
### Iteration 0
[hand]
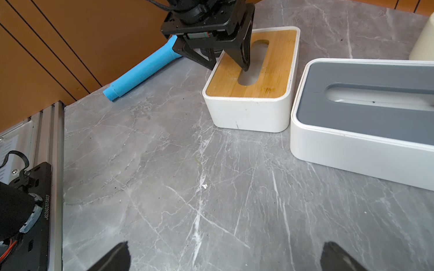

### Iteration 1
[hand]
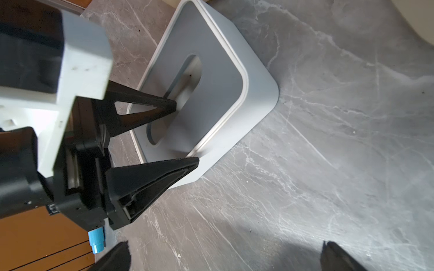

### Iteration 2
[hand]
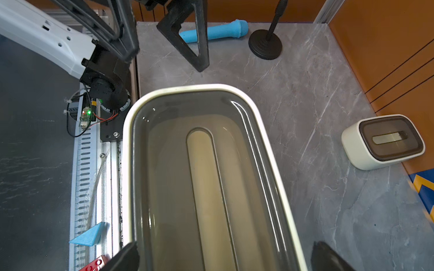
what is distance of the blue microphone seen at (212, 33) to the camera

About 0.616 m

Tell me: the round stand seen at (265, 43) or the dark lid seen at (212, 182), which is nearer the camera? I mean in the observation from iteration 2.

The dark lid

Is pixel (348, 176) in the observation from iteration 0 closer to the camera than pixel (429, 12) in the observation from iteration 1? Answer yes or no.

No

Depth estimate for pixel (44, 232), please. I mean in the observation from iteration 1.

About 0.536 m

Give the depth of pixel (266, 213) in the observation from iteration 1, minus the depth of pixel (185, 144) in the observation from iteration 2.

0.046 m

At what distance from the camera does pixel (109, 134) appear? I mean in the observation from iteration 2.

About 0.464 m

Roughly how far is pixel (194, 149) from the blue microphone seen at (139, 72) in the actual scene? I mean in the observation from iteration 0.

About 0.252 m

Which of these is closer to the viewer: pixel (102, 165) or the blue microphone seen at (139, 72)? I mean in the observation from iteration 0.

Pixel (102, 165)

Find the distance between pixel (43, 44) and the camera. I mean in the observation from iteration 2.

About 0.331 m

